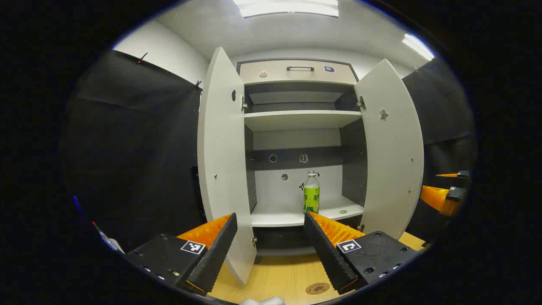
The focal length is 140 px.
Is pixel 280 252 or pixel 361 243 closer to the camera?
pixel 361 243

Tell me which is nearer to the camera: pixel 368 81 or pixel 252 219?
pixel 368 81

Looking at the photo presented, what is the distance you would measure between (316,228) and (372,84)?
0.49 meters

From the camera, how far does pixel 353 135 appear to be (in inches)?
20.94

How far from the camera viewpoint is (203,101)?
0.21 meters

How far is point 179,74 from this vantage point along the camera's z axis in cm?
98.0

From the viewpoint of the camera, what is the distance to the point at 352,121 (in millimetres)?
524

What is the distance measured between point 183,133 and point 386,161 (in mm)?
1122

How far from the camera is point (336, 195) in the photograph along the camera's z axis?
67.2 centimetres

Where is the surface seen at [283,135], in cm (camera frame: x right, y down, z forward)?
(6.2, -9.8, 68.1)

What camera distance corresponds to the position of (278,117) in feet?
1.55

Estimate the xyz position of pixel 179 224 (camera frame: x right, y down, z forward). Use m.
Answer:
(-0.641, 0.564, 0.669)

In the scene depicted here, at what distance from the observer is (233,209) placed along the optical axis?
0.29 metres

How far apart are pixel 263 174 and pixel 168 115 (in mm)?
744

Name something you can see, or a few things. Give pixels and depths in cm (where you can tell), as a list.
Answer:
- round brown coaster [317, 288]
- dark handle [300, 68]: 43.6 cm
- small coin-like disc [342, 211]: 45.9 cm
- clear bottle [311, 193]

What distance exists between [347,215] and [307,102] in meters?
0.63

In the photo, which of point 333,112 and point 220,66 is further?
point 333,112

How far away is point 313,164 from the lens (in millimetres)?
676
